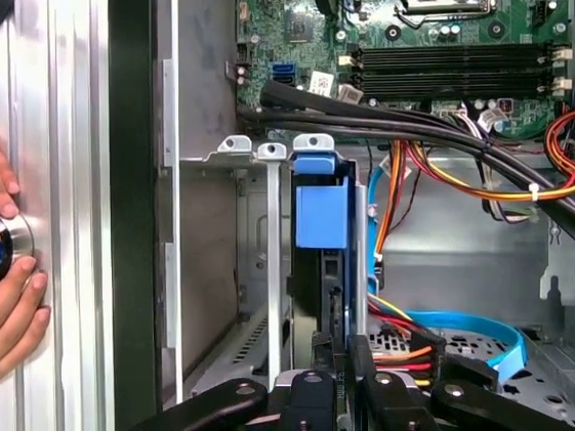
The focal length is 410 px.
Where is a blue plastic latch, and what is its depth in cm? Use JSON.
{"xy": [321, 205], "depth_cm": 17.4}
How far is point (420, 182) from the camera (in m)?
0.33
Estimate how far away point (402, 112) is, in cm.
25.0
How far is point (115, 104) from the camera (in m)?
0.17
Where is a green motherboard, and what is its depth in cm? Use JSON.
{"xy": [282, 27], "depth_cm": 31.7}
